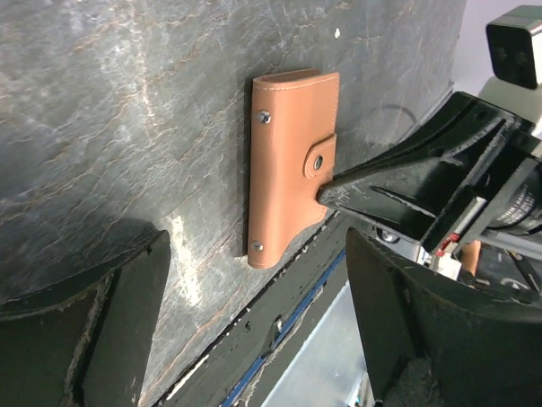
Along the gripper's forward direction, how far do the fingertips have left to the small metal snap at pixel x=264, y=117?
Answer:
6 cm.
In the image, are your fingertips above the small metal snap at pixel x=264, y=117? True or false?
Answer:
False.
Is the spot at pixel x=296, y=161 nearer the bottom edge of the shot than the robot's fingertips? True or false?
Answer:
False.
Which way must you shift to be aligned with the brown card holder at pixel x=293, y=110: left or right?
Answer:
Right.
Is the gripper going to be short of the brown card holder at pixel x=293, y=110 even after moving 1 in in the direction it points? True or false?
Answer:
True.
